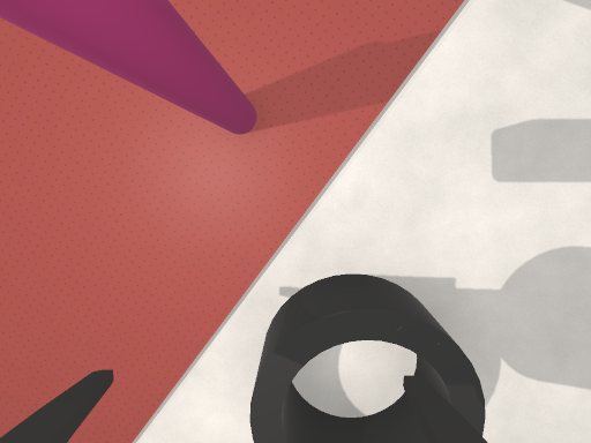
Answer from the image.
Depth order question: does the spot at pixel column 22, row 282 come after the spot at pixel column 469, row 302 going away from the camera? Format: JSON -> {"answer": true}
how much behind the spot at pixel column 306, row 239 is the spot at pixel column 55, row 133
Measure in mm. A rough figure will do. Format: JSON -> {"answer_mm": 692}
Tell me how far into the scene the spot at pixel column 397, row 389 sits, measured from the camera. Measure in mm. A rough figure will do. Format: JSON -> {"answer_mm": 201}
the depth at the spot at pixel column 480, row 4? Measure in mm. A rough figure will do. Format: JSON -> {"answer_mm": 167}
What is the distance between the camera and the spot at pixel column 17, row 241? Measure in mm. A rough figure will do. Format: JSON -> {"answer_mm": 928}
